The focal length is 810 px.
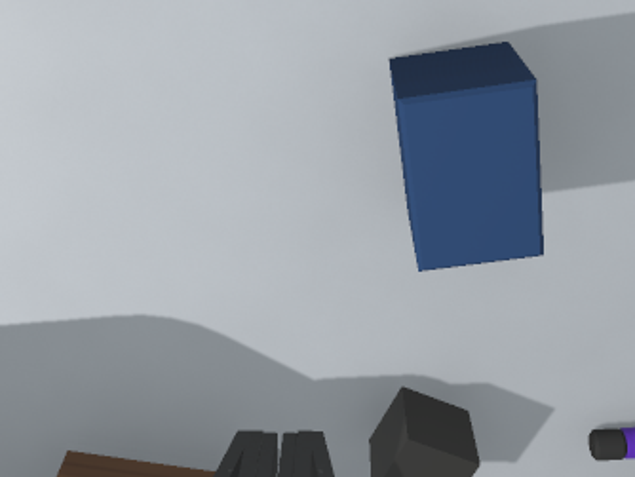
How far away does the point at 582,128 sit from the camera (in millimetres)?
190

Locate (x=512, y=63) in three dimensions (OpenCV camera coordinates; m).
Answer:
(0.041, -0.036, 0.165)

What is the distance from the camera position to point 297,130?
19.2 centimetres

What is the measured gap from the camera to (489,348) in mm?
221

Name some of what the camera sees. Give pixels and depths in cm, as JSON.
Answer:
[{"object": "block", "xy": [470, 154], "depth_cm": 16.1}]

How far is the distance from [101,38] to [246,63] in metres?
0.033

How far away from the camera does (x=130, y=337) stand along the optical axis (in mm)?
222

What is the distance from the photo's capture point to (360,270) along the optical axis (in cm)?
21.0

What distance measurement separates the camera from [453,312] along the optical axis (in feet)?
0.708

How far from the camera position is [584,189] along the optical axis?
7.79 inches

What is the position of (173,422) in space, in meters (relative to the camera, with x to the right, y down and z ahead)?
(-0.041, 0.053, 0.236)

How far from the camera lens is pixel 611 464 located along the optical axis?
24.1cm
